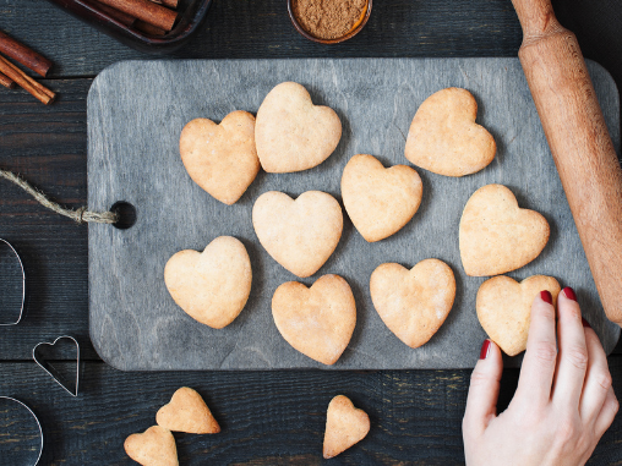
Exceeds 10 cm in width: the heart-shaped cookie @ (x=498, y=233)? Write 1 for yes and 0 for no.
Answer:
0
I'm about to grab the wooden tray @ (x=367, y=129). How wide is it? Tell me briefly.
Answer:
From the image, the width of the wooden tray @ (x=367, y=129) is estimated at 19.3 cm.
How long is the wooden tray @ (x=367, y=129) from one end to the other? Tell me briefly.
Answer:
Along its longest axis, the wooden tray @ (x=367, y=129) measures 33.5 cm.
